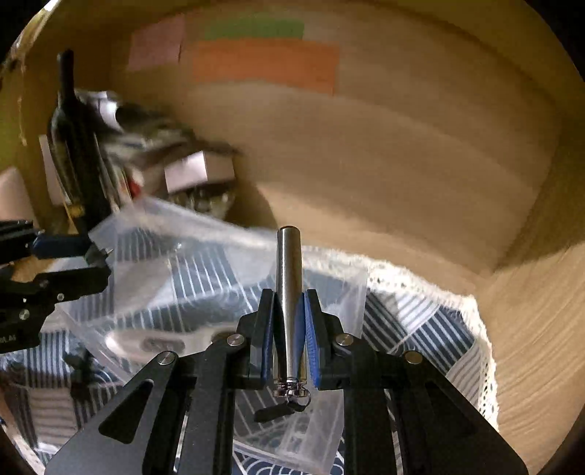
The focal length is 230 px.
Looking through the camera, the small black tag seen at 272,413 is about 15 centimetres away.
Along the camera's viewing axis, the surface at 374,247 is 31 centimetres out.
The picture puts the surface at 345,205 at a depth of 29 centimetres.
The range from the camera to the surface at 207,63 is 23 centimetres.
